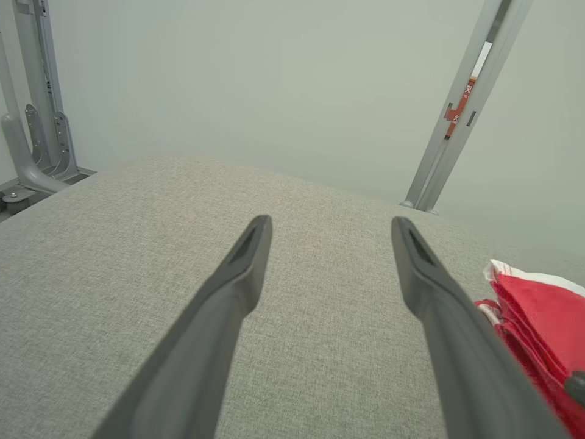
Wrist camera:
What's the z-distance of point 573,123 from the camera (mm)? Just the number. 569
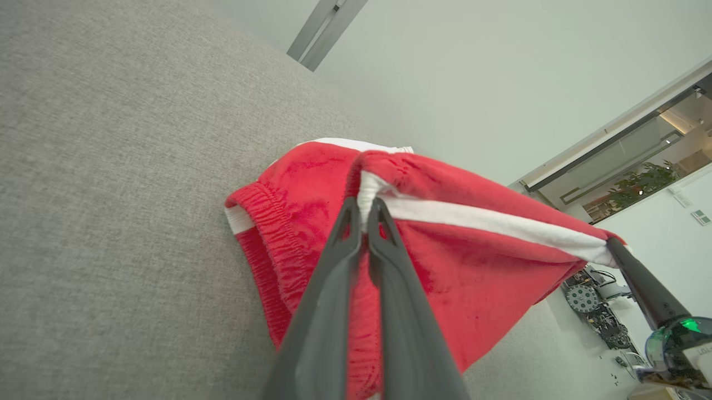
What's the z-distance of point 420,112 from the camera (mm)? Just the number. 818
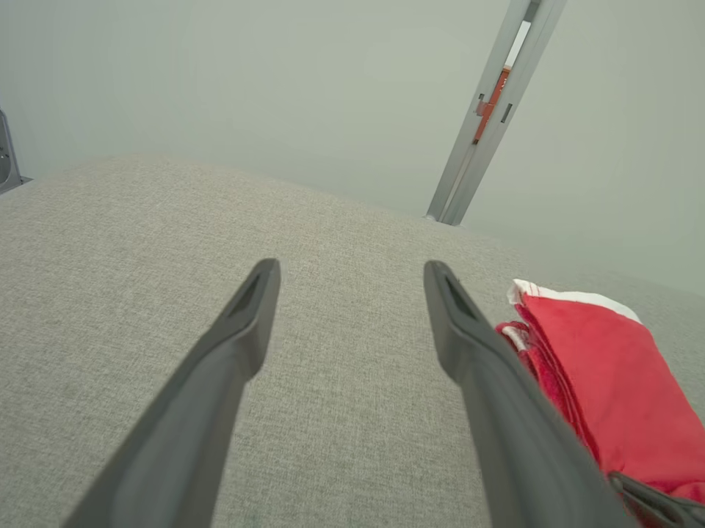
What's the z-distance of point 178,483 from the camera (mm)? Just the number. 54
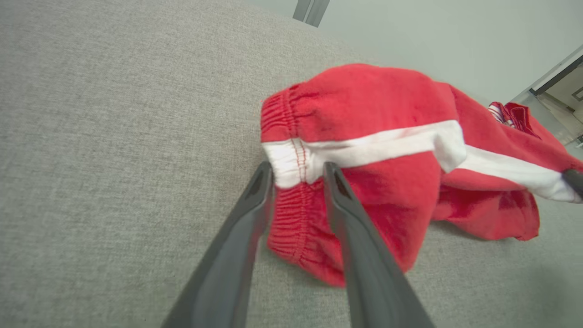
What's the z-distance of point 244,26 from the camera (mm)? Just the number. 244
